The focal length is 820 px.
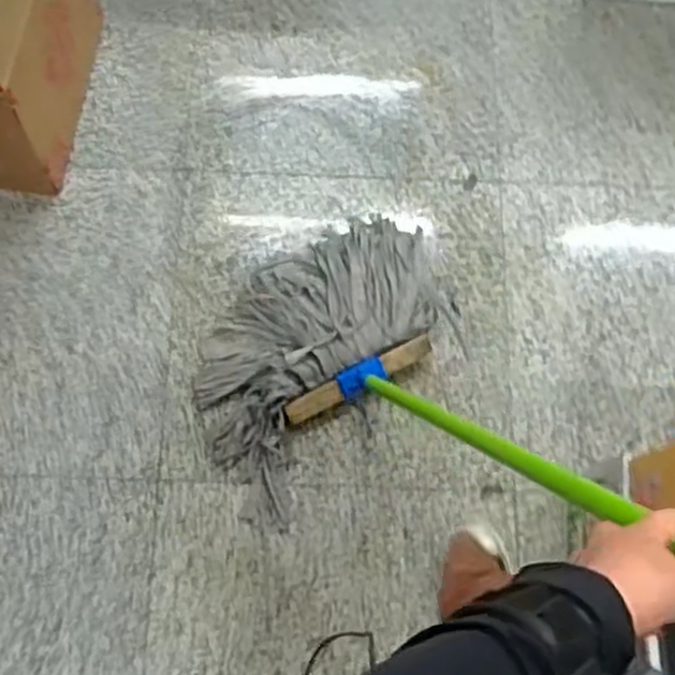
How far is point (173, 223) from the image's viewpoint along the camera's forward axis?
152.7 centimetres

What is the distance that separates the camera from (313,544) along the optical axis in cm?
136.2

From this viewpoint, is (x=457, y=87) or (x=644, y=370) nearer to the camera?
(x=644, y=370)

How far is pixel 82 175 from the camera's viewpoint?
1.57 metres

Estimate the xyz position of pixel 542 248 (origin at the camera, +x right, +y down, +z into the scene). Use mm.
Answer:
(387, -169, 1570)

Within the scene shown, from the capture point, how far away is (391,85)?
5.437 feet

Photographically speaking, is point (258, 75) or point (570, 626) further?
point (258, 75)

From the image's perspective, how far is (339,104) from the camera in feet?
5.36

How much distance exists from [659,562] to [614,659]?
96mm

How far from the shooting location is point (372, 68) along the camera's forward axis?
1.68 metres

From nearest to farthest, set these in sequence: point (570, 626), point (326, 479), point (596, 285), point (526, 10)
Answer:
1. point (570, 626)
2. point (326, 479)
3. point (596, 285)
4. point (526, 10)

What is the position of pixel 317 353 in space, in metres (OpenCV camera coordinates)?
(-0.037, 0.028, 1.429)

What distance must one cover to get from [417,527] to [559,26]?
1091 mm

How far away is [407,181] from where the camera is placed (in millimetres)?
1585

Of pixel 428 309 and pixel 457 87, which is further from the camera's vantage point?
pixel 457 87

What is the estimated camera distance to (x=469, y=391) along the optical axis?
1468 mm

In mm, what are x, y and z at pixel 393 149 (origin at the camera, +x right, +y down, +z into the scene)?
(107, -366, 1605)

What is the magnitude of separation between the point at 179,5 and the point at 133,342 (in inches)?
29.06

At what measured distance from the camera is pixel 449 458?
141.5 centimetres

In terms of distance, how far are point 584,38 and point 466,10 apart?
0.25 meters

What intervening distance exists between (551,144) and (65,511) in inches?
45.22

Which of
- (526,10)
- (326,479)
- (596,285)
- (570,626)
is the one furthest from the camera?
(526,10)

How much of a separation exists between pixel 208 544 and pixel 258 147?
759 millimetres
